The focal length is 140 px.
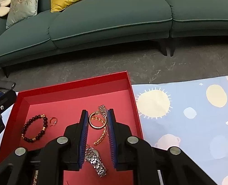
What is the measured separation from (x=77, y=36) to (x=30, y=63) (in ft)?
2.52

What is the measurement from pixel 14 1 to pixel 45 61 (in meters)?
0.71

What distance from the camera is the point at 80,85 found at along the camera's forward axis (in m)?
0.26

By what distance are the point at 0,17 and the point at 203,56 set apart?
182.7 cm

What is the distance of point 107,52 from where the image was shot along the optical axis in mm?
1029

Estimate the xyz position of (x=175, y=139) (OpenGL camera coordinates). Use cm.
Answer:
(10.0, -7.6, -19.9)

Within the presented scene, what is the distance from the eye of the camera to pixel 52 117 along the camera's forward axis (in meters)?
0.26

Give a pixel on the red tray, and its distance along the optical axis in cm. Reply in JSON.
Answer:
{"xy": [74, 93], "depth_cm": 27.4}

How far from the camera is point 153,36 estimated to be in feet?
2.44

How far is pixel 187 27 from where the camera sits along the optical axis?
635mm

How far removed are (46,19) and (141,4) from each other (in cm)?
63.2

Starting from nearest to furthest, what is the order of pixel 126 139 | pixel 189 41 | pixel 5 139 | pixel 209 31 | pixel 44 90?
1. pixel 126 139
2. pixel 5 139
3. pixel 44 90
4. pixel 209 31
5. pixel 189 41

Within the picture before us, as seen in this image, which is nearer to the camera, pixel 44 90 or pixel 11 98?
pixel 11 98

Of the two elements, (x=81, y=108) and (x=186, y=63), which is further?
(x=186, y=63)

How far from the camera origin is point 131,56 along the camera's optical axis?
3.120 feet

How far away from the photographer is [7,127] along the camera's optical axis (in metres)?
0.20

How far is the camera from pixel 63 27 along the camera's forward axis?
0.69 meters

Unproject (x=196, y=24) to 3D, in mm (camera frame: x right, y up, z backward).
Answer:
(470, 352, -605)

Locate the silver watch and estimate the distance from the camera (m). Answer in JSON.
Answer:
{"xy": [96, 160], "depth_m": 0.187}
